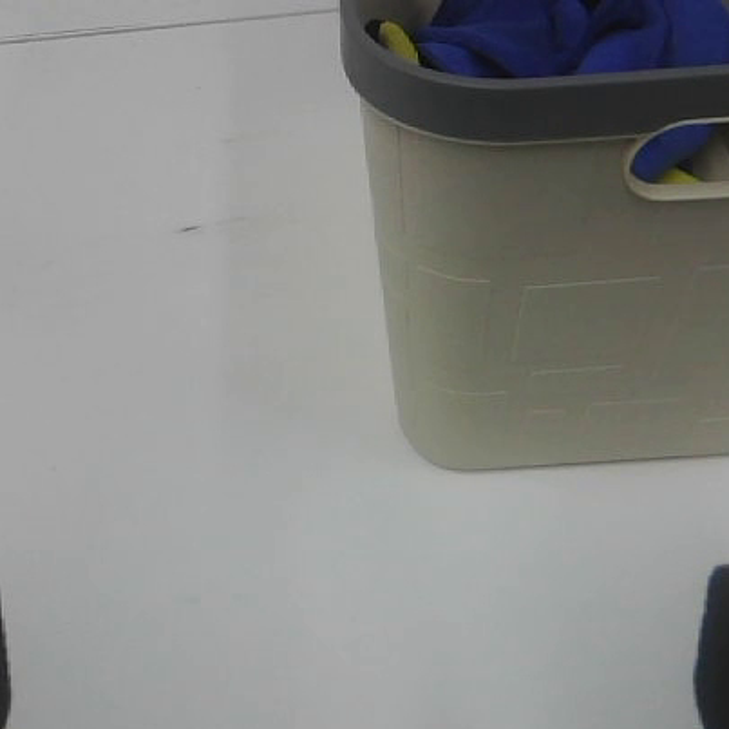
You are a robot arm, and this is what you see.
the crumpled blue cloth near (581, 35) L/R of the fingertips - Right.
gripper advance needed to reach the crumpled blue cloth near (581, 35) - 409 mm.
